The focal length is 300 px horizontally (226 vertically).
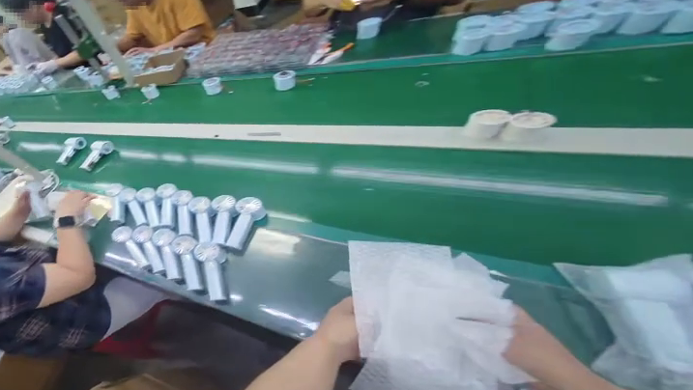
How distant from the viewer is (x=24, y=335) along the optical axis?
466 mm

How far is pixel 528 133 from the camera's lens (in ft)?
2.858

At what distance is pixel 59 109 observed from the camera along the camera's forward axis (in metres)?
1.355

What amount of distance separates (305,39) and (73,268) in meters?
1.182

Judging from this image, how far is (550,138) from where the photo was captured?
2.878 feet

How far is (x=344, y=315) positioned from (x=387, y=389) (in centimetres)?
11.9

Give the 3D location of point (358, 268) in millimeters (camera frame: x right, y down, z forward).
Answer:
(19, 150, 547)

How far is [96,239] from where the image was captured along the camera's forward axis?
0.675 metres

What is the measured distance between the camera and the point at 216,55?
1162 mm

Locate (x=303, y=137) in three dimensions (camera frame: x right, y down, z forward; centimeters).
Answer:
(-10.4, -21.3, 93.1)

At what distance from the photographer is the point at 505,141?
912mm

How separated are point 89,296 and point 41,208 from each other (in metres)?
0.381

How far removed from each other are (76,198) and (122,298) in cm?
43.3

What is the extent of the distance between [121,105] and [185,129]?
75.7cm

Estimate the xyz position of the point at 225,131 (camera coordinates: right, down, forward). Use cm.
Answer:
(-33.0, -26.8, 93.0)

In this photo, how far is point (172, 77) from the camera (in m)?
1.132

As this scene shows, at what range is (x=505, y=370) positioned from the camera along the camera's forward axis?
1.468ft
